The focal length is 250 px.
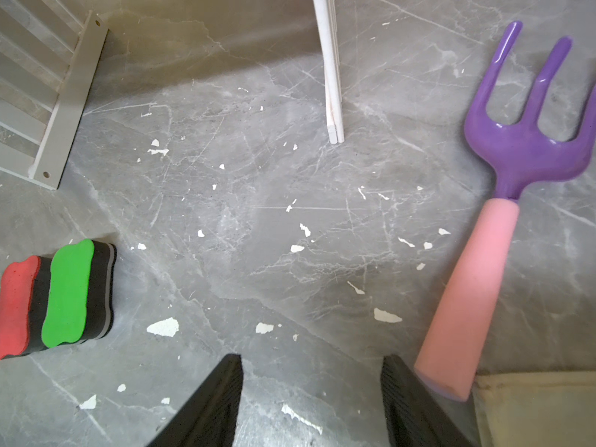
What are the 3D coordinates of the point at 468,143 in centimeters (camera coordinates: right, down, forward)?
(11.8, -5.1, 17.0)

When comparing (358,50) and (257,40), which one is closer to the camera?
(358,50)

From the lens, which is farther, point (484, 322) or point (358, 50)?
point (358, 50)

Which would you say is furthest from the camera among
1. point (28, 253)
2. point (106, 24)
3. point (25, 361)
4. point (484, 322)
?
point (106, 24)

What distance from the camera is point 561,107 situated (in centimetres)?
16.1

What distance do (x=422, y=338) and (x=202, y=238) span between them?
6.53 inches

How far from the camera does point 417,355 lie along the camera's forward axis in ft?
0.464

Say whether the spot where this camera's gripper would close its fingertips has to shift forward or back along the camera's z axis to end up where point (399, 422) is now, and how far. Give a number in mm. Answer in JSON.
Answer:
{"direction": "back", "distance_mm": 17}

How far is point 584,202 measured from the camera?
0.143 m

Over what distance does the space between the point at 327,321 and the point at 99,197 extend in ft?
0.775

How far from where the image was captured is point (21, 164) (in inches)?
9.37

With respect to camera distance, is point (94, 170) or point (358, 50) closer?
point (358, 50)

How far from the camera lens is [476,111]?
16.7 cm

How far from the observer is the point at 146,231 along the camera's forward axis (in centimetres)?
21.6

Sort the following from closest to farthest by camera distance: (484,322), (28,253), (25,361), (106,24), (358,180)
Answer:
(484,322) → (358,180) → (25,361) → (28,253) → (106,24)

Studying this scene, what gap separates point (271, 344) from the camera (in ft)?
0.536

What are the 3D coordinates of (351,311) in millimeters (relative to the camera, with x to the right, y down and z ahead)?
(34, 52, 157)

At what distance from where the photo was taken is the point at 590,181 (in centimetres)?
14.5

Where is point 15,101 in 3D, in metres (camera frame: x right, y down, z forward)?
(-0.259, -0.105, 0.240)

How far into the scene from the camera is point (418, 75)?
0.196 meters

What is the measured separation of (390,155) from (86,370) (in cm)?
27.1

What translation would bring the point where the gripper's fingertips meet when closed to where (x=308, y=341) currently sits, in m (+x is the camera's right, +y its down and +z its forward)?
(0.003, 0.018, 0.063)

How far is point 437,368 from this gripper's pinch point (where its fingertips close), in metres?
0.073

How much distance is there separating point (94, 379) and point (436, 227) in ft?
0.860

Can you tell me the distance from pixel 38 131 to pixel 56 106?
0.102ft

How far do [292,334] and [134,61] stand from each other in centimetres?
32.8

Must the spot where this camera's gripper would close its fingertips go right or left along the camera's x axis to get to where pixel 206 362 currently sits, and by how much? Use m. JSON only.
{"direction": "left", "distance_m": 0.065}
